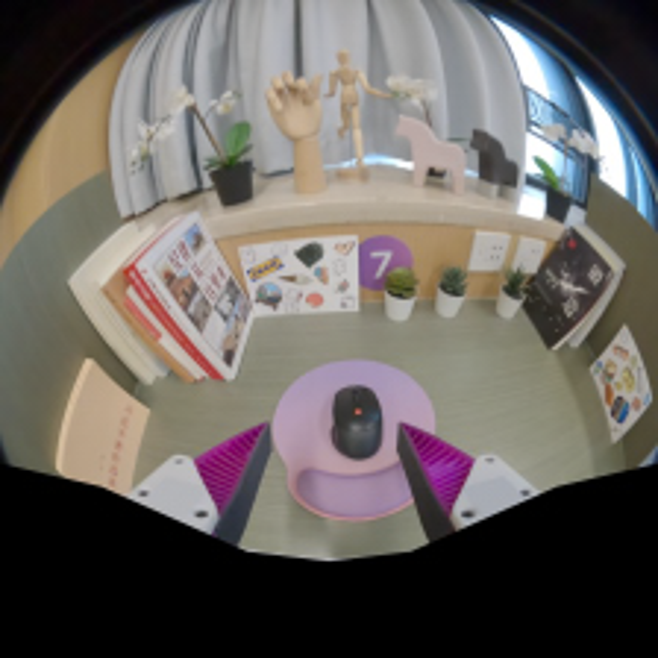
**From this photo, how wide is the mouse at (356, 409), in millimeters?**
54 millimeters, roughly.

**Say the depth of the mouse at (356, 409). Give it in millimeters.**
I'd estimate 311 millimeters.

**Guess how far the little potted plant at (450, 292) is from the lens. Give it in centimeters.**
44.4 centimeters or so.

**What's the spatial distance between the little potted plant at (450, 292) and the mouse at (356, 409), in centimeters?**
Best guess: 29.0 centimeters.

